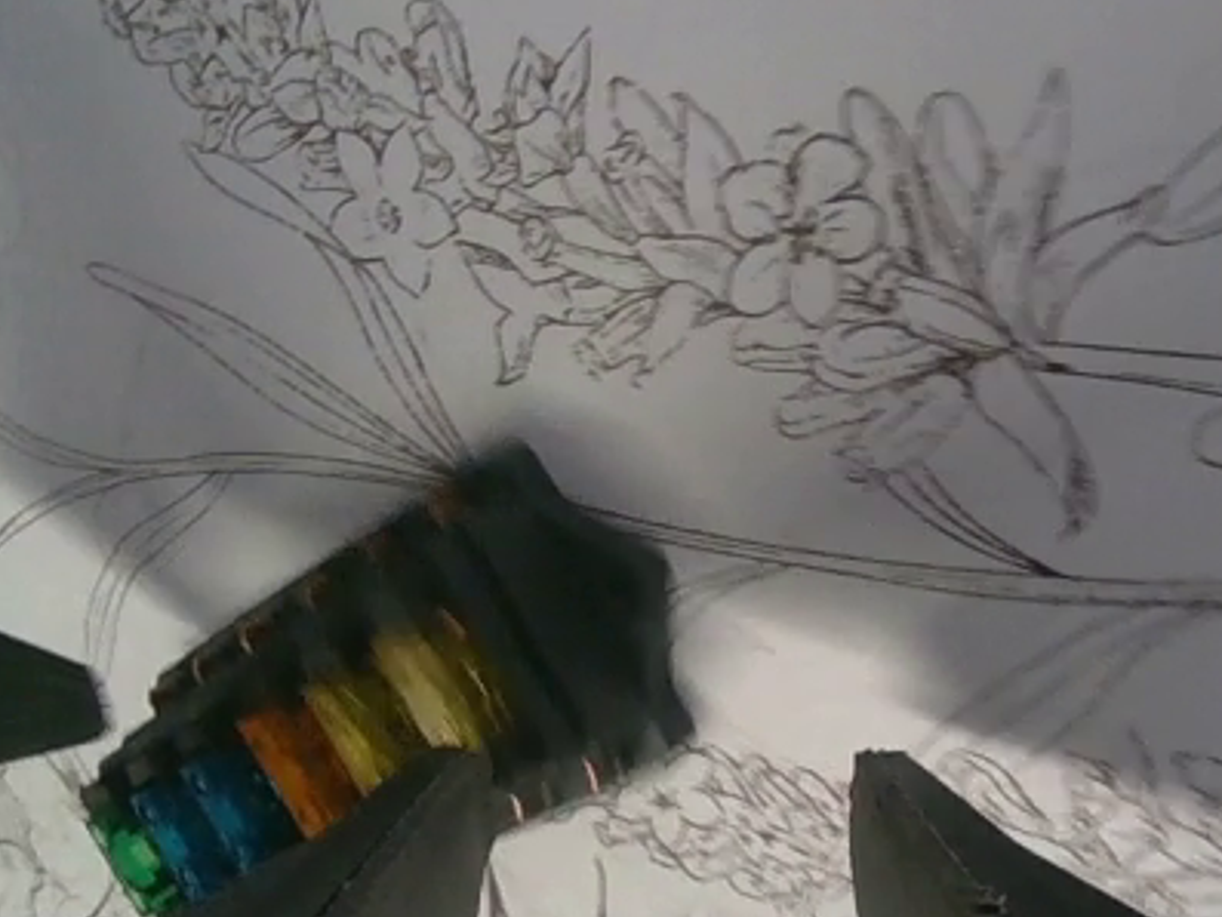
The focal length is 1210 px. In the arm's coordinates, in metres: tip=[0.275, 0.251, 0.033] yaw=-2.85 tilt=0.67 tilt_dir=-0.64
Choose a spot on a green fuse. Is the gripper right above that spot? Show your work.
Green fuse: pixel (118, 835)
Spot straight below the gripper: (734, 690)
Gap right in the picture: about -0.089 m
Gap up in the picture: about -0.026 m
Picture right, in the arm's axes = (cos(yaw), sin(yaw)) = (cos(-2.85), sin(-2.85)) = (-0.958, -0.287)
Picture up, in the arm's axes = (-sin(yaw), cos(yaw)) = (0.287, -0.958)
Move = gap right * picture right + gap up * picture up = -0.089 * (-0.958, -0.287) + (-0.026) * (0.287, -0.958) = (0.078, 0.050) m
Goal = tip + move = (0.275, 0.251) + (0.078, 0.050) = (0.353, 0.301) m
Distance to move = sqrt(0.078^2 + 0.050^2) = 0.093 m
Lined up (within 0.02 m)? 0.093 >= 0.02, so no
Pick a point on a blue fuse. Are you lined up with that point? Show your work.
Blue fuse: pixel (223, 773)
Spot straight below the gripper: (734, 690)
Gap right in the picture: about -0.069 m
Gap up in the picture: about -0.013 m
Picture right, in the arm's axes = (cos(yaw), sin(yaw)) = (cos(-2.85), sin(-2.85)) = (-0.958, -0.287)
Picture up, in the arm's axes = (-sin(yaw), cos(yaw)) = (0.287, -0.958)
Move = gap right * picture right + gap up * picture up = -0.069 * (-0.958, -0.287) + (-0.013) * (0.287, -0.958) = (0.062, 0.032) m
Goal = tip + move = (0.275, 0.251) + (0.062, 0.032) = (0.337, 0.283) m
Distance to move = sqrt(0.062^2 + 0.032^2) = 0.070 m
Lined up (within 0.02 m)? 0.070 >= 0.02, so no
